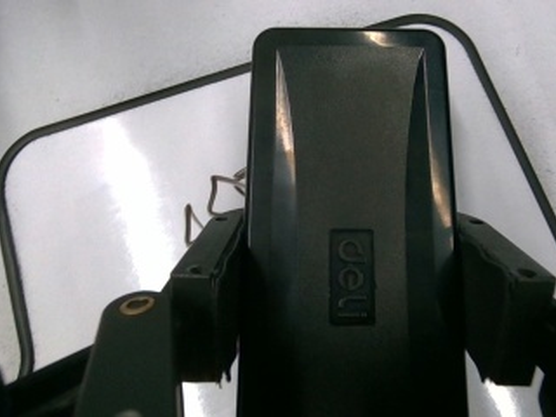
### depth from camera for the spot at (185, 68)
5.2 in

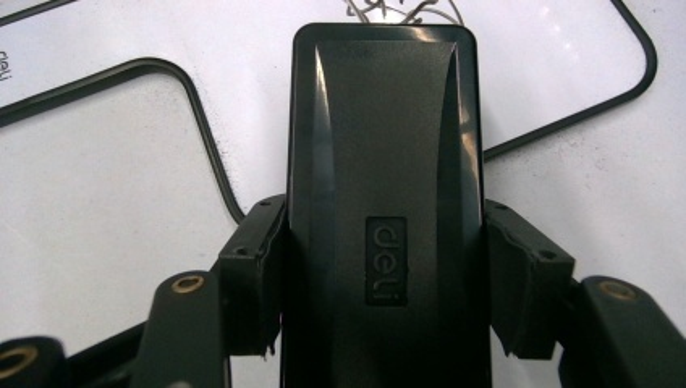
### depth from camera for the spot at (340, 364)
2.8 in

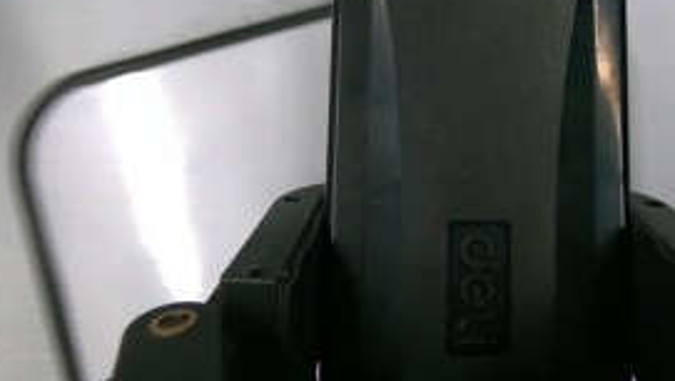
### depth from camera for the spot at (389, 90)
3.1 in

